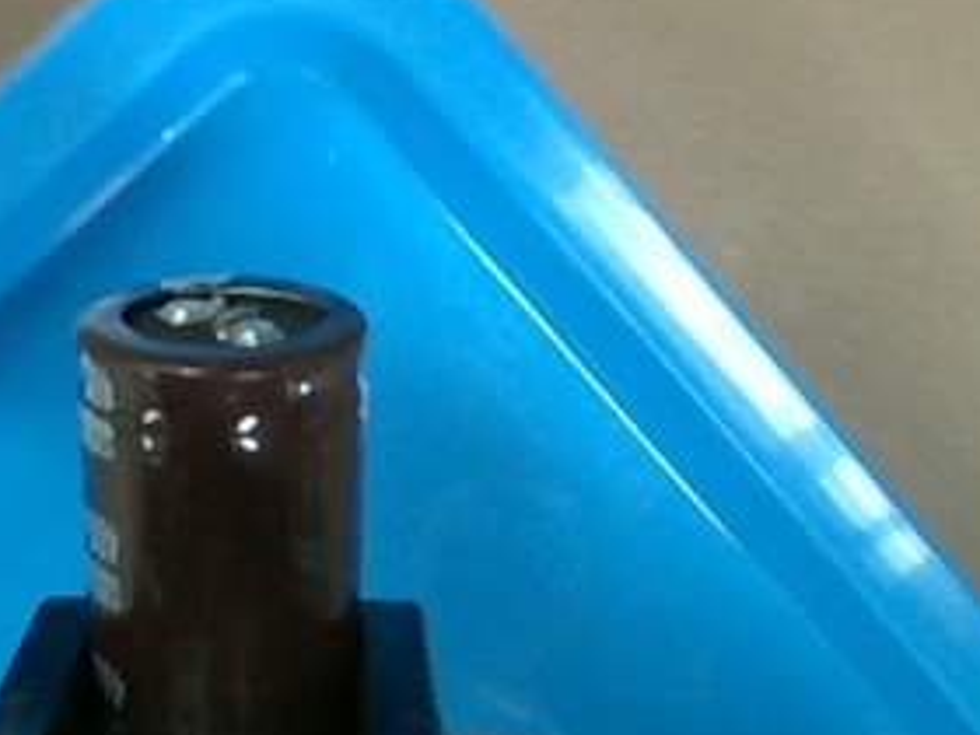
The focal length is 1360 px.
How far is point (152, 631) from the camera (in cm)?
13.5
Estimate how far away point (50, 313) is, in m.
0.23
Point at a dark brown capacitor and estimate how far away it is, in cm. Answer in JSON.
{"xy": [218, 383], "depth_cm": 12.8}
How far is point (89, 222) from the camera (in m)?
0.22
